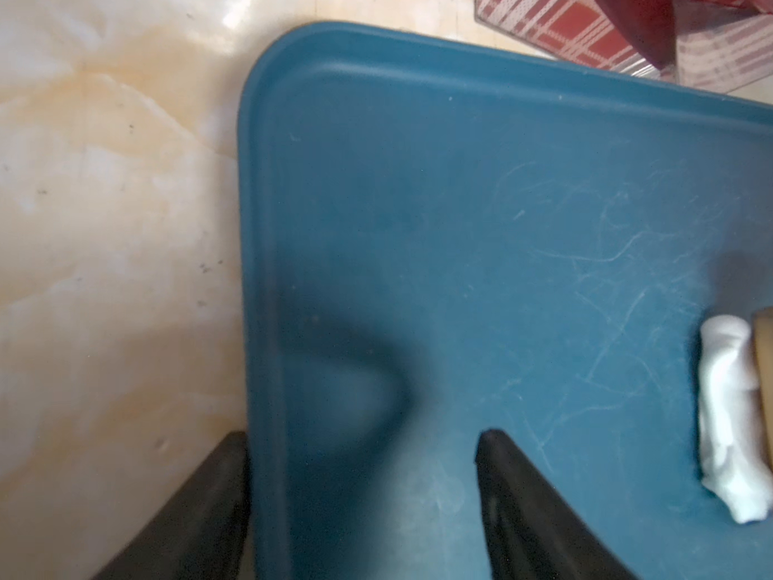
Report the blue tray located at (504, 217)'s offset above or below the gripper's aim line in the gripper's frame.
up by 3.2 cm

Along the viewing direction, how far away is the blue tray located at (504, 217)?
13.9 cm

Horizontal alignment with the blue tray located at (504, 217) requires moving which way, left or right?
right

